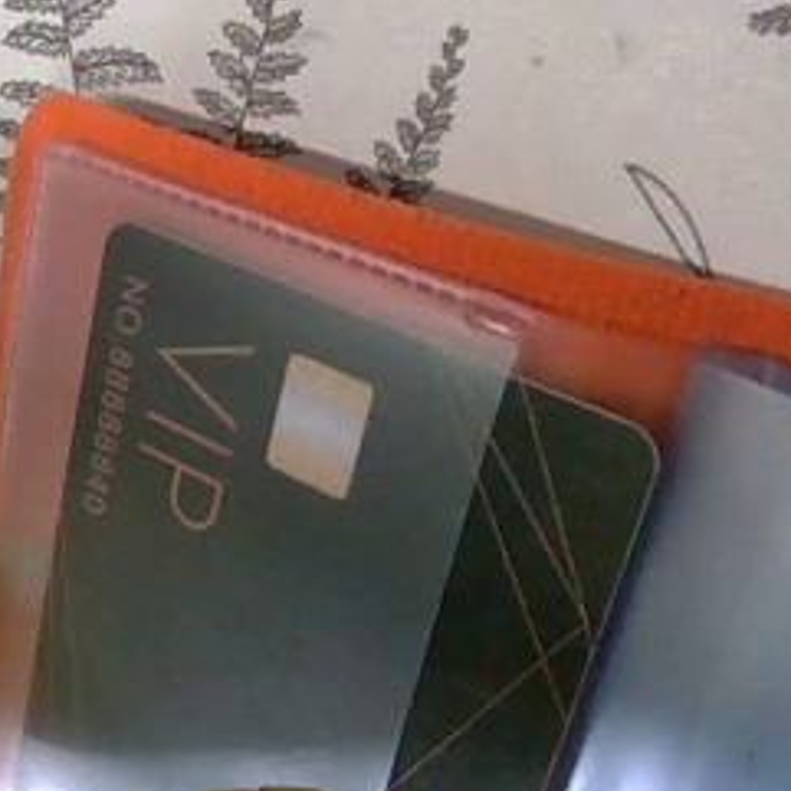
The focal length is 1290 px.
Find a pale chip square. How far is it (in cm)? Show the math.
Pixel: (323, 408)
Edge pixels: (303, 485), (334, 367)
Size in the image = sqrt((334 - 303)**2 + (485 - 367)**2) = 122 px
True size ~ 1.1 cm
Depth = focal length * true size / size in the image = 1290 * 1.1 / 122 = 11.6 cm
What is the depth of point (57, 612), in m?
0.140
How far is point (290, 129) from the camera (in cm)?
12.1
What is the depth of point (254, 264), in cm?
11.7
